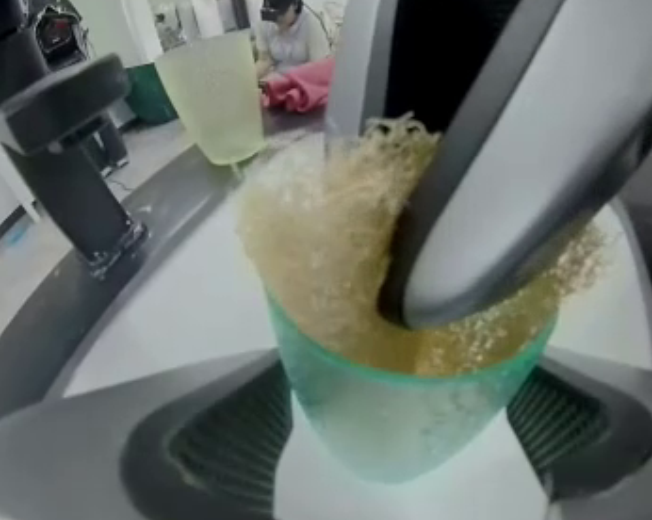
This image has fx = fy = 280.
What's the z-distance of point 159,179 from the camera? 0.249 metres
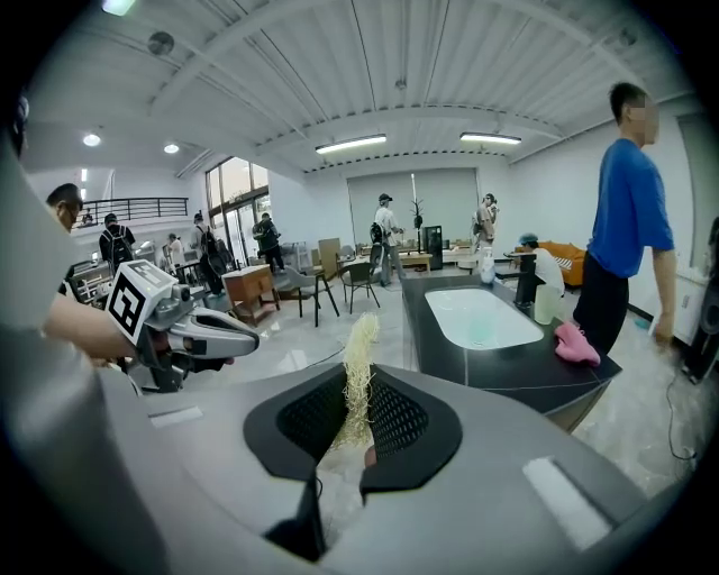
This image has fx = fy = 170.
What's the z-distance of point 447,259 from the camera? 4.042 metres
